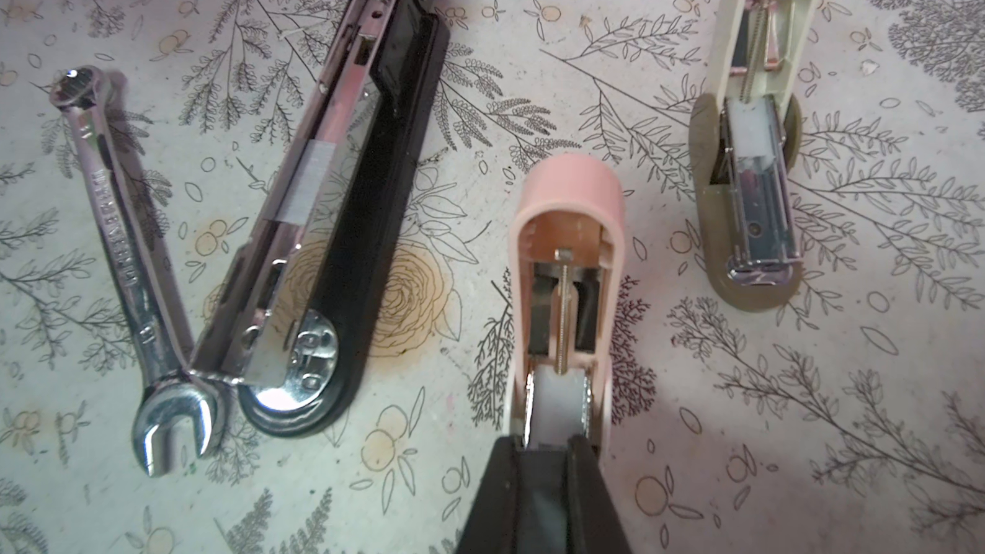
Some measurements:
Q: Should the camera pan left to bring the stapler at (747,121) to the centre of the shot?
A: No
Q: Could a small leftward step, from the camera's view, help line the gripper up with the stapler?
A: No
